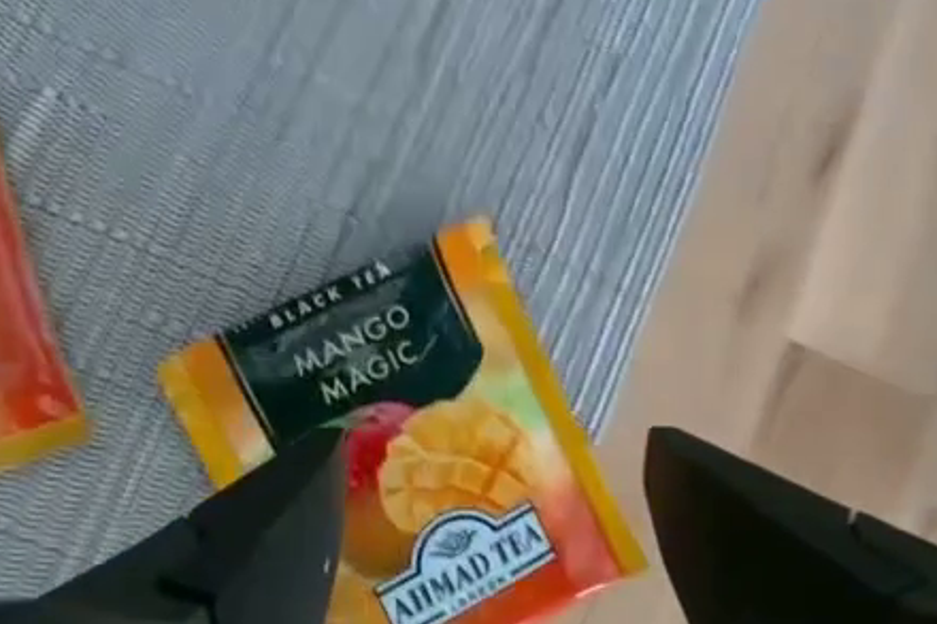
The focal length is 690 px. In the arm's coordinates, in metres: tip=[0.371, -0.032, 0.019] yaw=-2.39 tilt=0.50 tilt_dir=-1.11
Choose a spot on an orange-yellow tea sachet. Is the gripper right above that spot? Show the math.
Orange-yellow tea sachet: pixel (395, 363)
Where the gripper would land: (480, 448)
Gap right in the image ~ -0.017 m
Gap up in the image ~ 0.016 m
Image right, in the arm's axes = (cos(yaw), sin(yaw)) = (cos(-2.39), sin(-2.39)) = (-0.731, -0.683)
Image up, in the arm's axes = (-sin(yaw), cos(yaw)) = (0.683, -0.731)
Move = gap right * image right + gap up * image up = -0.017 * (-0.731, -0.683) + 0.016 * (0.683, -0.731) = (0.023, 0.000) m
Goal = tip + move = (0.371, -0.032) + (0.023, 0.000) = (0.394, -0.032) m
Distance to move = sqrt(0.023**2 + 0.000**2) = 0.023 m
Lined up (within 0.02 m)? 0.023 >= 0.02, so no
